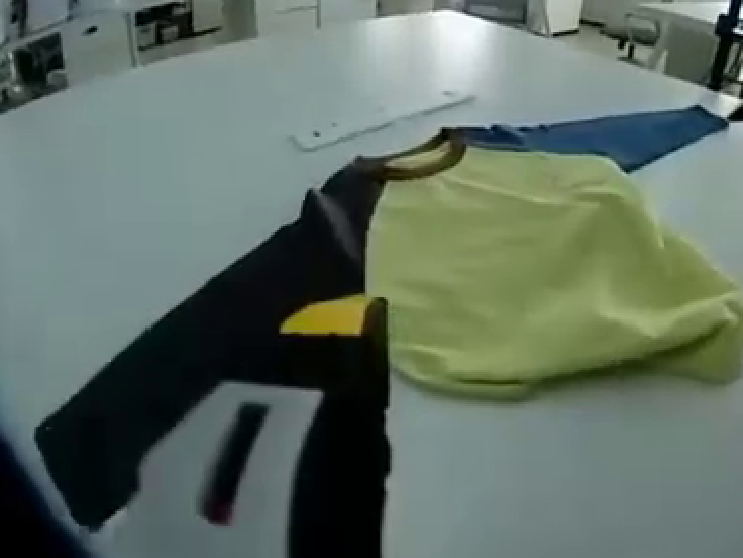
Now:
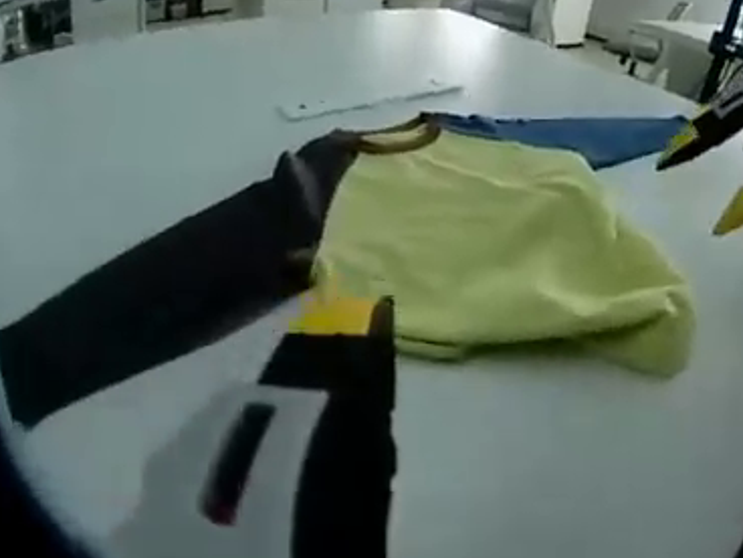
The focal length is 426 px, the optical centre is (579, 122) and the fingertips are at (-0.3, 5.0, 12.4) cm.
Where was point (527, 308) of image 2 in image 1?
[591, 333]
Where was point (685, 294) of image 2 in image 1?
[741, 301]
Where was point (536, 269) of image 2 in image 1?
[592, 290]
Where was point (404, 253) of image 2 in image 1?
[452, 286]
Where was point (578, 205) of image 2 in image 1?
[618, 213]
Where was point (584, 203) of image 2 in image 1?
[625, 211]
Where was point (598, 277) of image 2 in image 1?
[652, 290]
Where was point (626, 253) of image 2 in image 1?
[675, 261]
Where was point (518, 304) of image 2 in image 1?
[581, 329]
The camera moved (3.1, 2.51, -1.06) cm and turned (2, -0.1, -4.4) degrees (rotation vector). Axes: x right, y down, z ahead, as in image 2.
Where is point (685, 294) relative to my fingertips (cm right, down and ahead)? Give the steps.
Same point in image 1: (741, 301)
Lens distortion: too large to triangulate
Estimated depth ≈ 27.6 cm
Right of the camera ≈ 7.4 cm
Down from the camera ≈ 12.1 cm
From the fingertips = (right, down, depth) − fingertips = (7.4, 12.1, 27.6) − (-0.3, 5.0, 12.4) = (7.7, 7.1, 15.2) cm
Between the fingers? no
